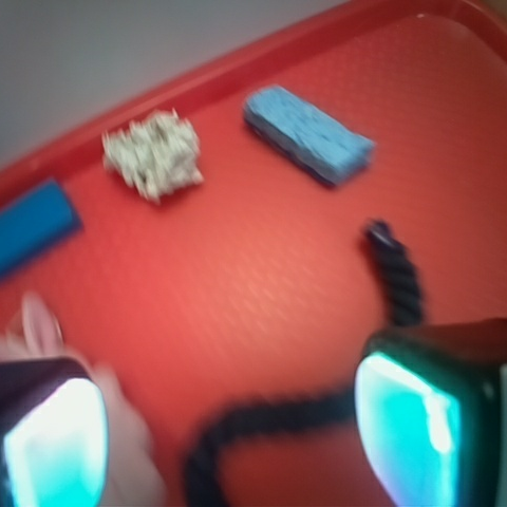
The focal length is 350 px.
(1) check: width of the pale blue sponge seen at (312, 137) < 5.7 cm?
a: Yes
b: No
Solution: a
(2) wondering how long the pale blue sponge seen at (312, 137) is
a: 1.8 cm
b: 3.6 cm
c: 7.1 cm
Solution: c
